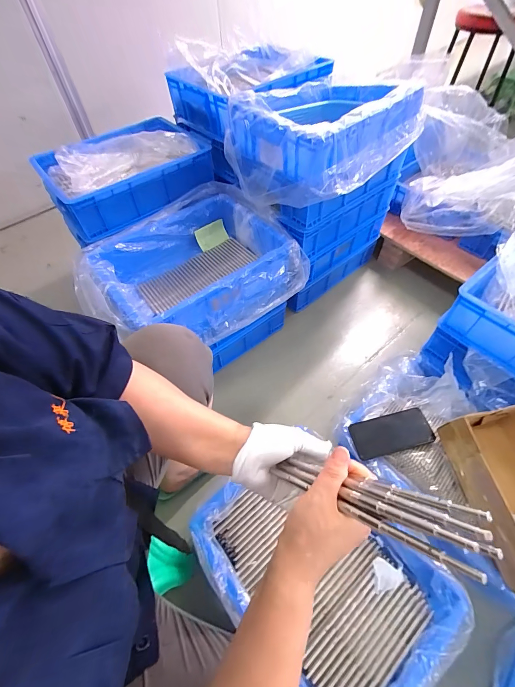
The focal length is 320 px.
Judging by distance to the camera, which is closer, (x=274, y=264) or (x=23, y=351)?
(x=23, y=351)

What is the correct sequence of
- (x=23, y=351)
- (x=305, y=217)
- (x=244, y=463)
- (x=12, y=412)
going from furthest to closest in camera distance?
(x=305, y=217) → (x=244, y=463) → (x=23, y=351) → (x=12, y=412)

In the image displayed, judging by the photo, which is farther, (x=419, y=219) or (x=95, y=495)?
(x=419, y=219)

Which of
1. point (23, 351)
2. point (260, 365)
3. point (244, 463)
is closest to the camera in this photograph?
point (23, 351)

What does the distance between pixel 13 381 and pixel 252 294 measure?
574 millimetres

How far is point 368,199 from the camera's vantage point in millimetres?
895

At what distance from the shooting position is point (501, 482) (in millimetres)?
605

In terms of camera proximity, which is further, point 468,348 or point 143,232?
point 143,232

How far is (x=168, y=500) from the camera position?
0.715m

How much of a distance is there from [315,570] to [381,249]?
1.107 meters

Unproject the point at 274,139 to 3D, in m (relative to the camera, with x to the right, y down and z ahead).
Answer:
(0.036, -0.435, 0.672)

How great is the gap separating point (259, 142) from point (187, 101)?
0.360m

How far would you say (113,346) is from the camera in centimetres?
37.4

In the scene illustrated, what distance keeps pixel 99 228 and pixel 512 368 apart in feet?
3.276

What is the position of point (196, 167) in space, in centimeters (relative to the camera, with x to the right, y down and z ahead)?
(-16.5, -47.2, 84.8)

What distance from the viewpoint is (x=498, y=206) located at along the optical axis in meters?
0.906

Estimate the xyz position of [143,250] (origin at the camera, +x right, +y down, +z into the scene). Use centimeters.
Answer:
(-29.6, -24.4, 82.3)

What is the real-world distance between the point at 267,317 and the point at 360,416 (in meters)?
0.363

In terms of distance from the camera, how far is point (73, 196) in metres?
0.749

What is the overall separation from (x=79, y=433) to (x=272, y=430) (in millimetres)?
195

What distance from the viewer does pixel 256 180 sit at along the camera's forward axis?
2.610 feet

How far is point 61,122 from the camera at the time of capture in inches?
49.01

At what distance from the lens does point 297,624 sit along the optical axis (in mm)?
240
